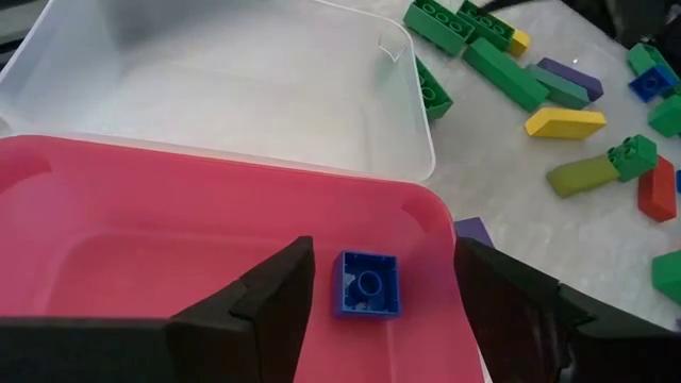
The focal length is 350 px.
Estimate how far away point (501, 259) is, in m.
0.086
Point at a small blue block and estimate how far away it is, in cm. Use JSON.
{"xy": [365, 271], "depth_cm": 18.3}
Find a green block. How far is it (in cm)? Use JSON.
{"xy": [495, 65], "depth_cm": 34.1}
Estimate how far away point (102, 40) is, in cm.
19.7
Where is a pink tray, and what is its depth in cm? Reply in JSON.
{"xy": [135, 227], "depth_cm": 17.8}
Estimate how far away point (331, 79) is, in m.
0.271
